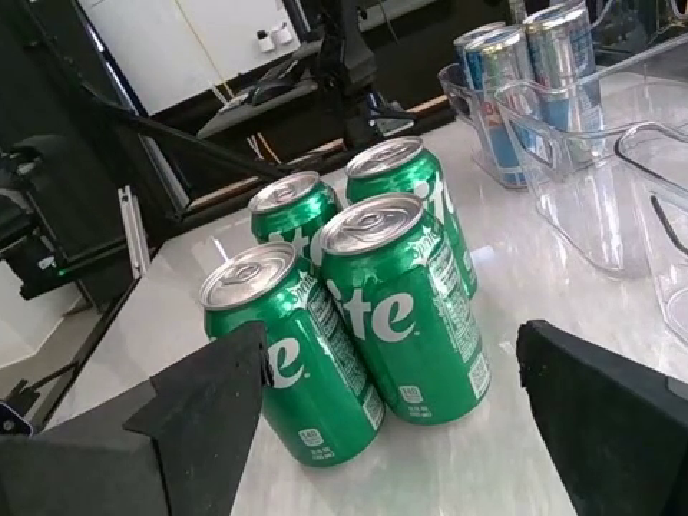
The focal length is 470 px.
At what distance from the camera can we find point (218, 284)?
0.766 ft

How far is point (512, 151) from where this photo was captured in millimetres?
445

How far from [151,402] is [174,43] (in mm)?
2180

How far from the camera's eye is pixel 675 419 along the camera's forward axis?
60 mm

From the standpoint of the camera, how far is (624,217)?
289 mm

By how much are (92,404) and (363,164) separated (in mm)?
342

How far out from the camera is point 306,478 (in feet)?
0.894

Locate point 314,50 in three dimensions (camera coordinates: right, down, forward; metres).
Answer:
(-0.042, -0.299, 0.674)

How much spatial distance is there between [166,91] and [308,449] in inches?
83.50

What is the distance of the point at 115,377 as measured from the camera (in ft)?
1.522

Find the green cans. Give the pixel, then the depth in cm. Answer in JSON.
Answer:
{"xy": [359, 310], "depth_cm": 22.0}

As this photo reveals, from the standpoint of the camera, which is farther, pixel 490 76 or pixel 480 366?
pixel 490 76

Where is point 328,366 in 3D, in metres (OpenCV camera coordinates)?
(-0.007, 0.054, 0.231)

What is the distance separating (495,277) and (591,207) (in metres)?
0.088

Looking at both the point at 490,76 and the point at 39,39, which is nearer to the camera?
the point at 490,76

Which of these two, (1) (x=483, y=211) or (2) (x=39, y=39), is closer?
(1) (x=483, y=211)

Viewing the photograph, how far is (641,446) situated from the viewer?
2.59 inches

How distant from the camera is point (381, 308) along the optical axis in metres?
0.215
